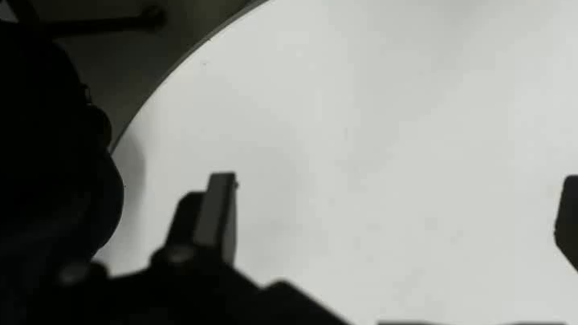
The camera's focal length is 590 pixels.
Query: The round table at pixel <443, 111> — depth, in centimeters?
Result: About 62.9 centimeters.
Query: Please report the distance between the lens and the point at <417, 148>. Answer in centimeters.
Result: About 65.0 centimeters.
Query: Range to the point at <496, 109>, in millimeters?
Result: About 632 millimeters.
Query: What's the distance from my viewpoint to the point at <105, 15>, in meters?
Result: About 1.349 meters.
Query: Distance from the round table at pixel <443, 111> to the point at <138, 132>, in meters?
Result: About 0.325 meters.
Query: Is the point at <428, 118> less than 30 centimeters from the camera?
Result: No.
